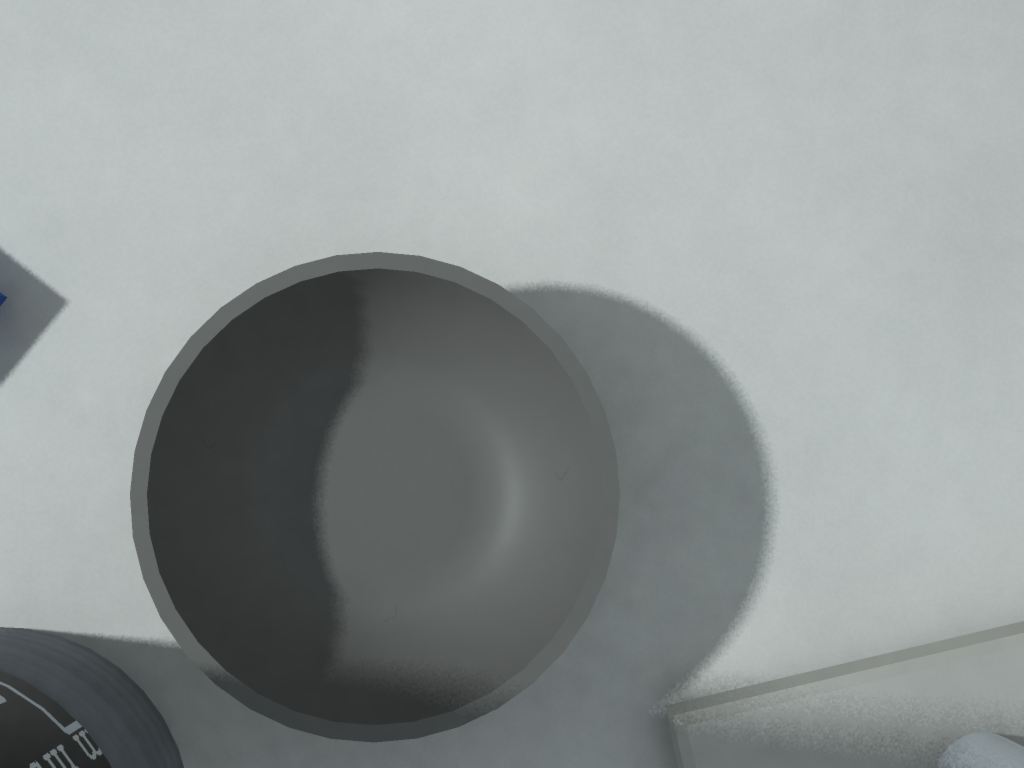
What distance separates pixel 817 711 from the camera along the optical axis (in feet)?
0.827

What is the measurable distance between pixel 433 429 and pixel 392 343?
0.019m

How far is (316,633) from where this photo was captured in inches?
10.10

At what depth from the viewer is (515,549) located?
26.0 cm

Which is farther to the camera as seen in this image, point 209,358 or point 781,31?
point 781,31

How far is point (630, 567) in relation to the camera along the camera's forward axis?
268 mm

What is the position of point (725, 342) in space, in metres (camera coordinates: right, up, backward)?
(0.043, 0.008, -0.271)

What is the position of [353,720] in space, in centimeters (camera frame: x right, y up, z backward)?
(-2.8, -6.0, -23.7)

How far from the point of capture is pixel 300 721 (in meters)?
0.236

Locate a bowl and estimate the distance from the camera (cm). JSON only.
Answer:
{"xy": [374, 497], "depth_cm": 26.3}

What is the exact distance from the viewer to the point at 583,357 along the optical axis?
0.270 meters

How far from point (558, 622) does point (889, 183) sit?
11.4 centimetres

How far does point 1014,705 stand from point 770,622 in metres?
0.048

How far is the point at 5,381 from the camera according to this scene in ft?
0.876

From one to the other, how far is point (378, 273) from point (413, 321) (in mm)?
17

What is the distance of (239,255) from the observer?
0.270 meters
